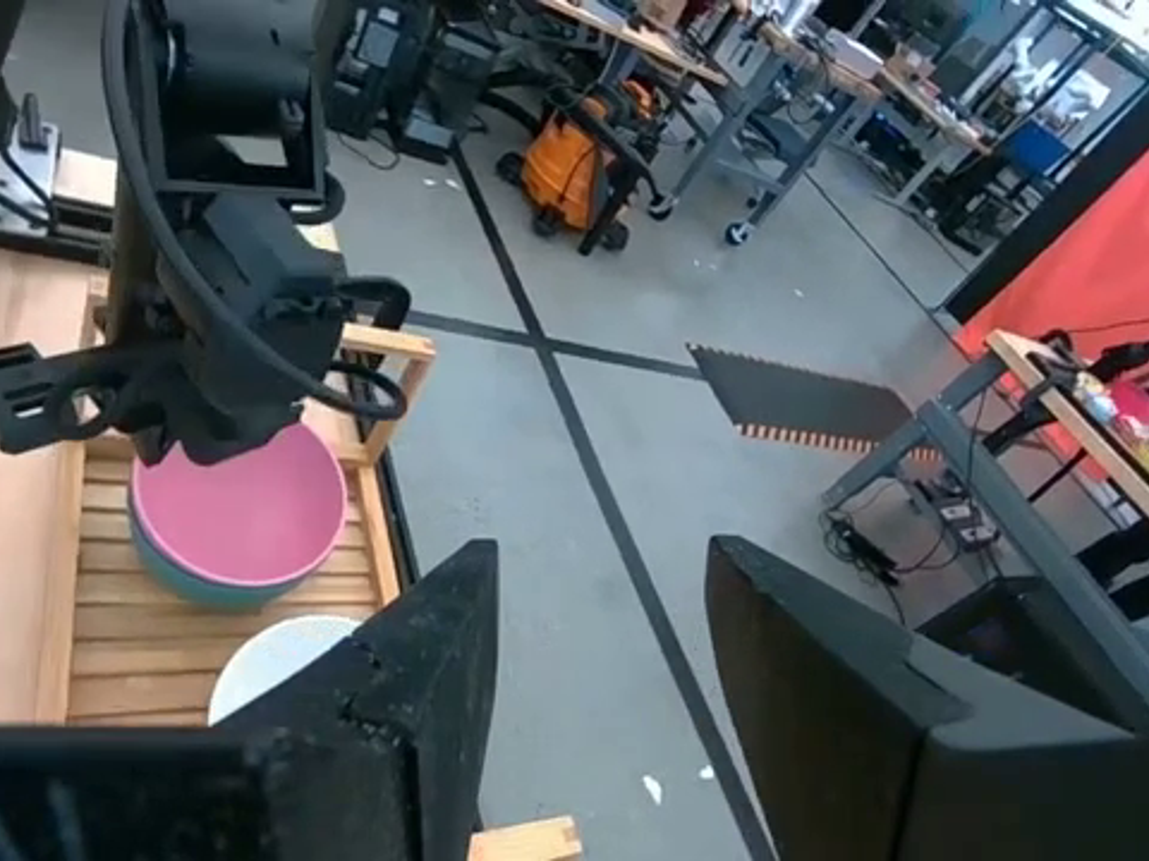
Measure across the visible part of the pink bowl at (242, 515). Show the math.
Physical span ≈ 13.9 cm
Edge pixels: (145, 530), (345, 494)
Span in the image = √((345 − 145)² + (530 − 494)²) = 203 px
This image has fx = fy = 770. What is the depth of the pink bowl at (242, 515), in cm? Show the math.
Distance from the camera = focal length × physical span ÷ span in the image = 770 × 13.9 ÷ 203 = 52.7 cm
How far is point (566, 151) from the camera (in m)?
3.044
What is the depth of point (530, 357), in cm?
252.5
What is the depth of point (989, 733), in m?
0.056
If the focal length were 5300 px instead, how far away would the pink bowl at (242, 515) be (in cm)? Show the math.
Distance from the camera = focal length × physical span ÷ span in the image = 5300 × 13.9 ÷ 203 = 362.9 cm
